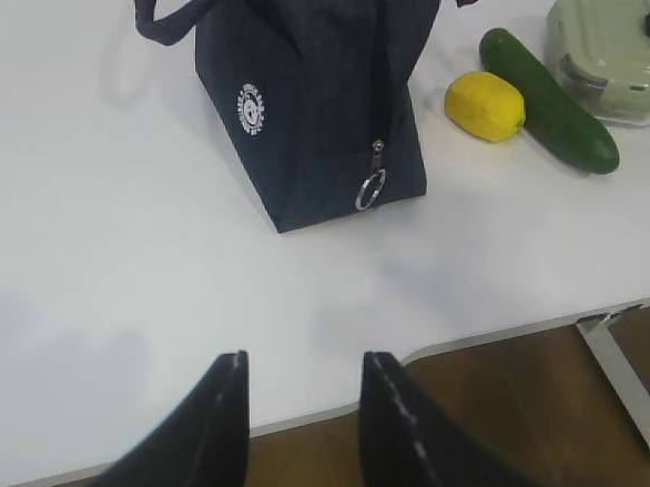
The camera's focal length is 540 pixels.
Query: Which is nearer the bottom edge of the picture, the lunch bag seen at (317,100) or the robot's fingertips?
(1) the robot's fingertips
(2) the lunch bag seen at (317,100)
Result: (1) the robot's fingertips
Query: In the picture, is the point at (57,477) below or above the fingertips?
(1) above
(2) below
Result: (2) below
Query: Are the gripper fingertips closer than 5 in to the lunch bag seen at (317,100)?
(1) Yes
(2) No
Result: (2) No
